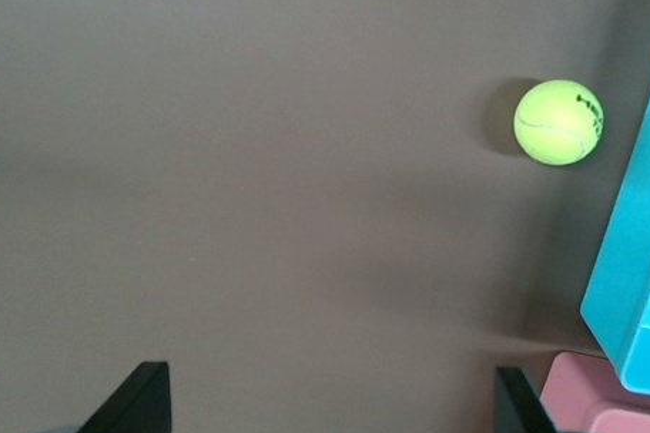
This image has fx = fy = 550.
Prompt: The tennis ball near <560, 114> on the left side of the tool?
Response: No.

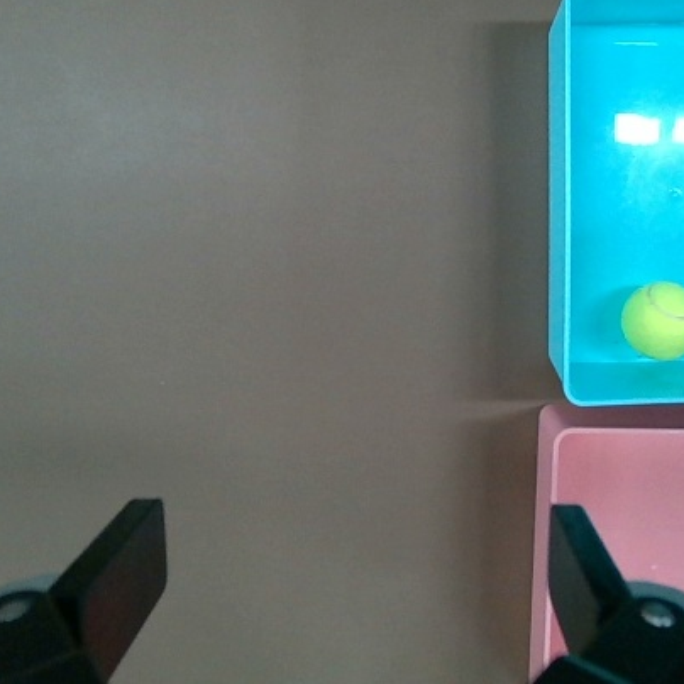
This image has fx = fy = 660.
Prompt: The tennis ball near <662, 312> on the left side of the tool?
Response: No.

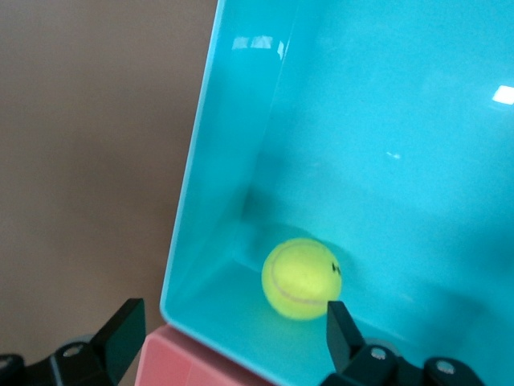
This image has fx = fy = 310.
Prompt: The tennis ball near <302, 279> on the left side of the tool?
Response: No.

